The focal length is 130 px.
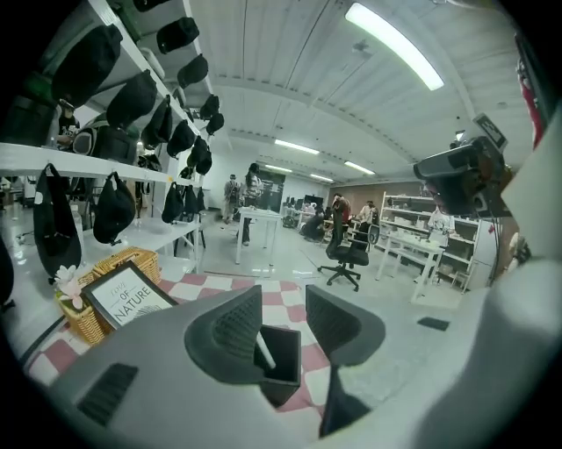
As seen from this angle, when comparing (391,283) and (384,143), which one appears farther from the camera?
(384,143)

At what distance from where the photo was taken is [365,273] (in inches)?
81.22

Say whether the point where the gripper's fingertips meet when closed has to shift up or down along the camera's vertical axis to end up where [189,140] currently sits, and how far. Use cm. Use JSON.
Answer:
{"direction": "up", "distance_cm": 55.2}

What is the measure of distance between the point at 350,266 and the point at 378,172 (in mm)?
4386

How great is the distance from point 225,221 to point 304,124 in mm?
3388

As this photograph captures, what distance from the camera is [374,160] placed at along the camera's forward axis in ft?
10.989

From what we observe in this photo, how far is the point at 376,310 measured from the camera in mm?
1123

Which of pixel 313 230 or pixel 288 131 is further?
pixel 313 230

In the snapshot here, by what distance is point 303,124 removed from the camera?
2603 millimetres

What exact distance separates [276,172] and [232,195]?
1815mm

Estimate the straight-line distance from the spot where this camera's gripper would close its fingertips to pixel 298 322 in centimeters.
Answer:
30.6

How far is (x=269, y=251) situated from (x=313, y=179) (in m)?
3.597

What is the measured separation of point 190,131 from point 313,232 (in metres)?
3.571

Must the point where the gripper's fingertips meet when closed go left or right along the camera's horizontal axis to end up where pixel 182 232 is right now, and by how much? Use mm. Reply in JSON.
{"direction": "left", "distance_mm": 813}

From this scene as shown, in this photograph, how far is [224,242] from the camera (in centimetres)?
238.9

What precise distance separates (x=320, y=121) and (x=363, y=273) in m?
3.118

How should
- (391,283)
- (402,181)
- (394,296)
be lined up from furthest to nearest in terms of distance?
(402,181), (391,283), (394,296)

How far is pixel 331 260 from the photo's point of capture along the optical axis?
95.58 inches

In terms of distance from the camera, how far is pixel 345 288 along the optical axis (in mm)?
1570

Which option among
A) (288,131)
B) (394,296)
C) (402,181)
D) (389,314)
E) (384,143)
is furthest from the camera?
(402,181)

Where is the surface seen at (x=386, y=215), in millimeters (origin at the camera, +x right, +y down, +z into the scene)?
(3406, -235, 3675)

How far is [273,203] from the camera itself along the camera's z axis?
4.704 meters

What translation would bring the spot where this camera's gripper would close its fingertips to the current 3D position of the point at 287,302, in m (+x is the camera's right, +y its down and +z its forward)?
(0.008, 0.208, 0.279)

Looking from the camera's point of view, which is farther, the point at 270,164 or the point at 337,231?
the point at 270,164

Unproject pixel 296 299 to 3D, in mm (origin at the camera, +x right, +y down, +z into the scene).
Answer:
(47, 263, 412)

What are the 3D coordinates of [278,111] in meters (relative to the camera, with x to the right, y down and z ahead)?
(-0.076, -2.284, 2.258)

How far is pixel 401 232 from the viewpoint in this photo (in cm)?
161.4
